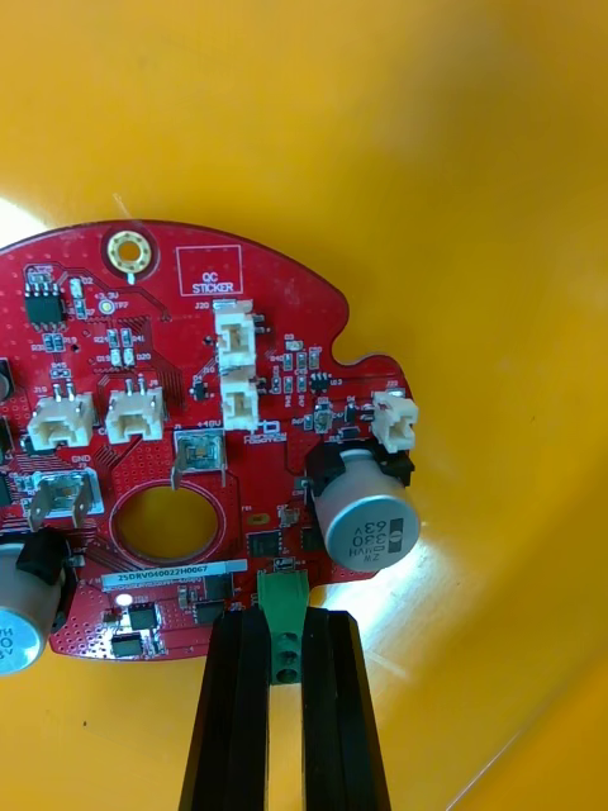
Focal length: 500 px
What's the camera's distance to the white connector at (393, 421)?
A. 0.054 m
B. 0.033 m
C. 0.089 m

C

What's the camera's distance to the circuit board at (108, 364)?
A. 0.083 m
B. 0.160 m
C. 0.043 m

A

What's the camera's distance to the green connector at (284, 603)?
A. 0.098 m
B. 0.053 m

A

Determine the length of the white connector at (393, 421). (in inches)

0.4 in

